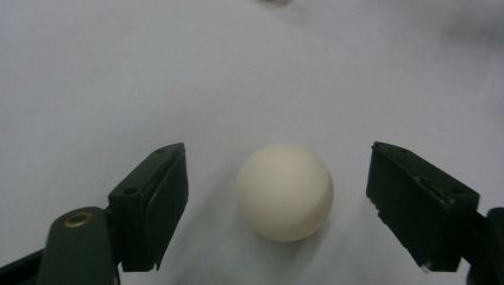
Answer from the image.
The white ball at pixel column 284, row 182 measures 4 cm across.
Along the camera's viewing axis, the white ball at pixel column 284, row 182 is 9 cm out.
